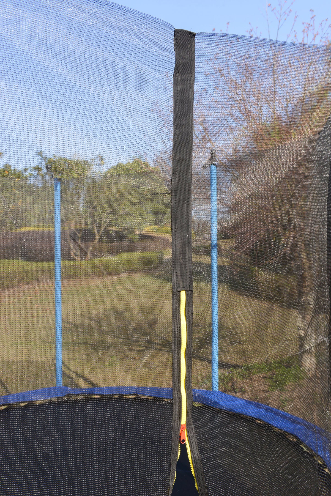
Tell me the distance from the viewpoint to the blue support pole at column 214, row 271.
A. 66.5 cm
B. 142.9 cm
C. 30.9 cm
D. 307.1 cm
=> D
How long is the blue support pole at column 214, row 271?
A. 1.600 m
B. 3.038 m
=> A
